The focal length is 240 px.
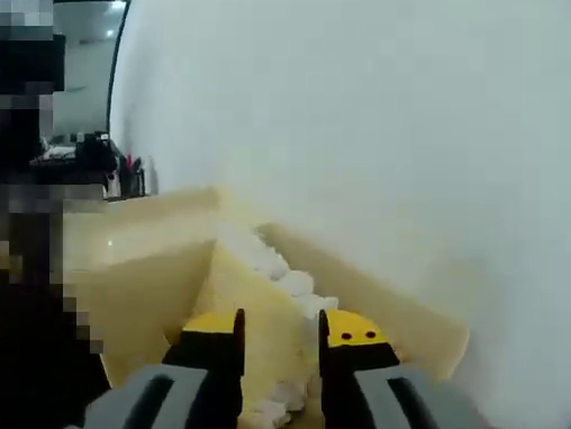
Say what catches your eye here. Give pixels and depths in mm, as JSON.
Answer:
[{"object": "drawer", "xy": [411, 324], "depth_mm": 153}]

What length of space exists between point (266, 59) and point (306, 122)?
0.329 ft

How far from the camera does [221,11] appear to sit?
0.276m

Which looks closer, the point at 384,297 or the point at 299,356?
the point at 299,356

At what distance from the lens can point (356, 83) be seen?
16.5 cm

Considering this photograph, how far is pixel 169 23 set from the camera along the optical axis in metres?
0.457

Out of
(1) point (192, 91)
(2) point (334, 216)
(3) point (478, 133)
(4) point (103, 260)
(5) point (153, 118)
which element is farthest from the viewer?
(5) point (153, 118)

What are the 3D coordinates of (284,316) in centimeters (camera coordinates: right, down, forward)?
(0.0, 6.4, 13.8)

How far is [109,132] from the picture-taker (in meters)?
1.846

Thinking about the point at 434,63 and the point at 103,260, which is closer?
the point at 434,63

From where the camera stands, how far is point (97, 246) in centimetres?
16.2

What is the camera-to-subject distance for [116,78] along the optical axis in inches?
57.53

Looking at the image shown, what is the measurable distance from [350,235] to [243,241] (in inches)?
3.55

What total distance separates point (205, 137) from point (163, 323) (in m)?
0.283

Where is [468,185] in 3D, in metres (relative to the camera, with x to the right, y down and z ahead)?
(0.121, -0.017, 0.123)

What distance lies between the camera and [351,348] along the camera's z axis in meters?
0.080

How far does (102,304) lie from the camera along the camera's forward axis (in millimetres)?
141

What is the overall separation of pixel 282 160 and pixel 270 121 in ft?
0.155
